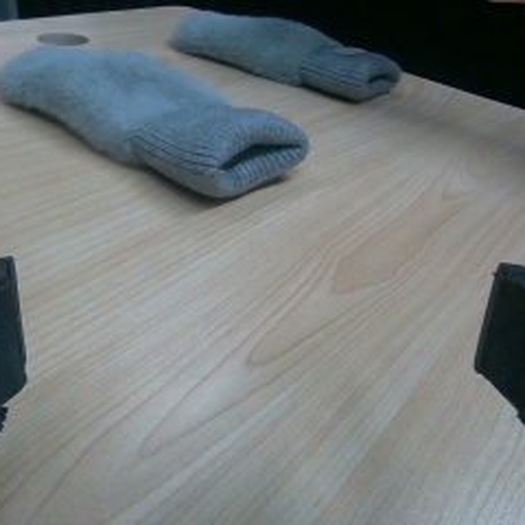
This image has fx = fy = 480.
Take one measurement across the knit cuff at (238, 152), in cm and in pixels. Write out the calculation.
Actual size: about 9.8 cm
Endpoints: (136, 152), (307, 152)
Size in pixels = 307 - 136 = 171 px
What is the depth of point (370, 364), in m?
0.174
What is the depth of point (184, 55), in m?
0.470
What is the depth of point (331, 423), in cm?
15.2
